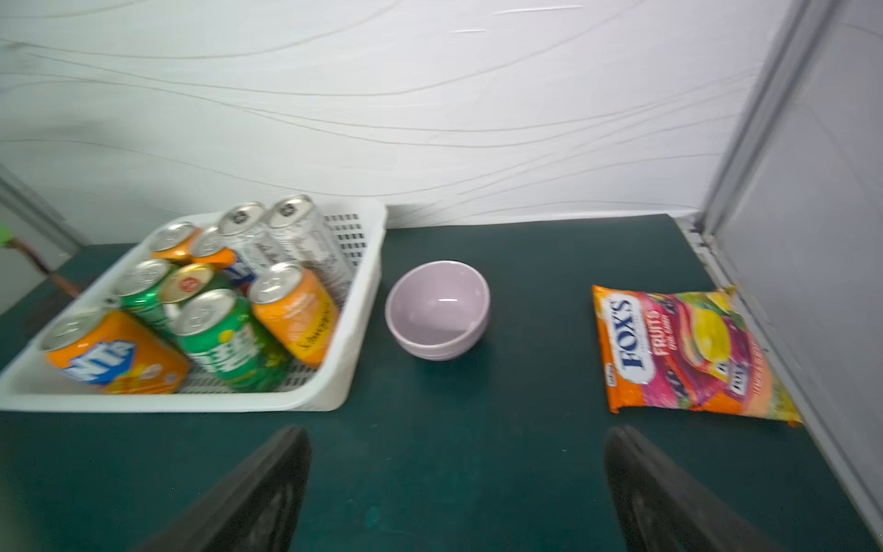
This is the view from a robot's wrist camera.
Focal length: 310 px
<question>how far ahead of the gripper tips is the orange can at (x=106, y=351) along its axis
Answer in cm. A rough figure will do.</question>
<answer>Estimated 18 centimetres.</answer>
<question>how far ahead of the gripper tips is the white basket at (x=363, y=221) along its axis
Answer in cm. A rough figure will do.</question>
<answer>Estimated 36 centimetres.</answer>
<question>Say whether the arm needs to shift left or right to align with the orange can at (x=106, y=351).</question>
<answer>Should be left.</answer>
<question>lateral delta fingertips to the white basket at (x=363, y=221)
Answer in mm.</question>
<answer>Maybe 126 millimetres left.</answer>
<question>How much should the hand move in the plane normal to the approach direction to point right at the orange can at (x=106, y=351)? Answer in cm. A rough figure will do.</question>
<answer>Shift 35 centimetres left and 12 centimetres down.</answer>
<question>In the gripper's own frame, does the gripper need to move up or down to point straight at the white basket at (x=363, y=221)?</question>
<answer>It's down.</answer>
